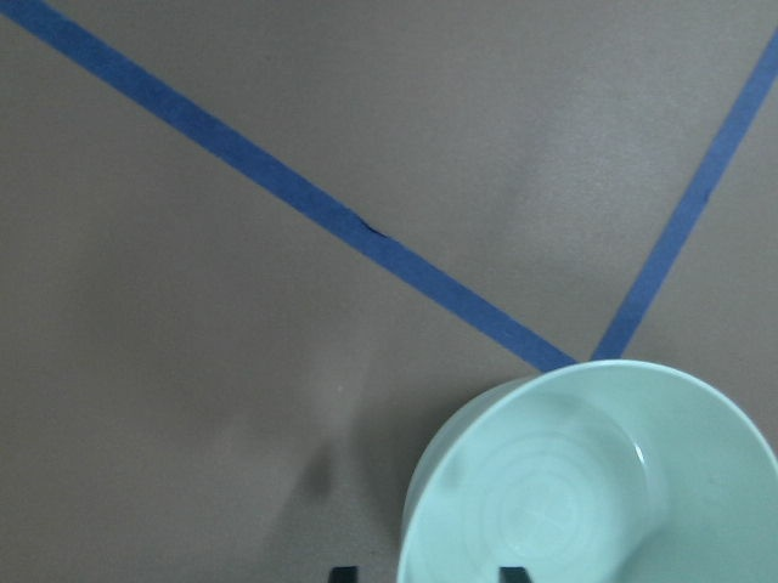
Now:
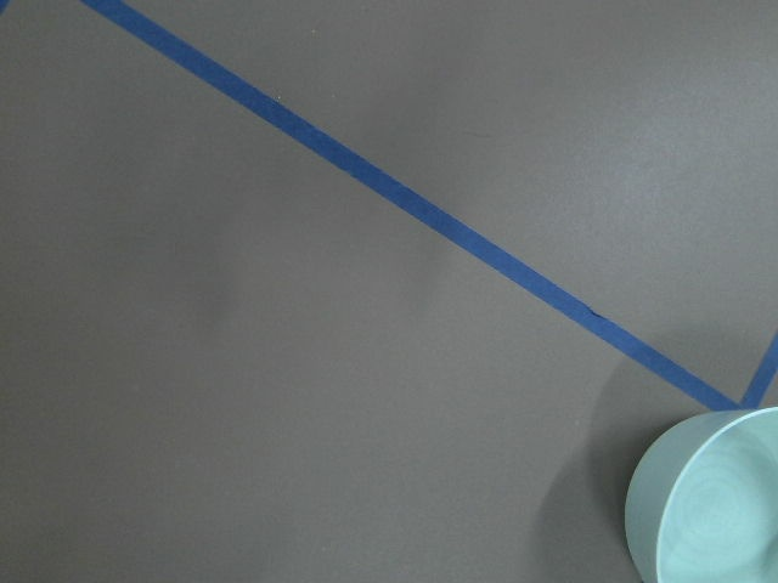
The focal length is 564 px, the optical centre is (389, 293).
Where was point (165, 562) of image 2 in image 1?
out of view
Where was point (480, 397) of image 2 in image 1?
[186, 348]
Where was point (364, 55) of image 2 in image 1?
out of view
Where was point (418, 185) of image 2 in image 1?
[89, 17]
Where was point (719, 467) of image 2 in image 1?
[551, 456]
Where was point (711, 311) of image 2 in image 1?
[548, 232]
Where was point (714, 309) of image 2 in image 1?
[552, 228]
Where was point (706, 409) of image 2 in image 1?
[538, 373]
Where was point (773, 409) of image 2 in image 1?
[601, 366]
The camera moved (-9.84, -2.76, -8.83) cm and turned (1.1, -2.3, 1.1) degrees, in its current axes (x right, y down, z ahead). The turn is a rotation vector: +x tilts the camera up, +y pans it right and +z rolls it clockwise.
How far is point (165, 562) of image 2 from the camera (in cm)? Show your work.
Same point in image 1: out of view, so can't triangulate
Depth ≈ 24.7 cm
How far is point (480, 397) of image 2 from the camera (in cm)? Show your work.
Same point in image 1: (186, 348)
Lens distortion: small
With the camera's turn undone = (186, 348) rotated by (-1.1, 2.3, -1.1) degrees = (212, 362)
Disparity in x = 212 − 480 = -268 px
Pixels from centre = 212 − 389 = -177 px
Depth = (focal length × move right − pixels from centre × move ahead) / disparity = (564 × (-9.84) − (-177) × (-8.83)) / (-268) = (-5549.76 − 1562.91) / (-268) = -7112.67 / (-268) = 26.5 cm
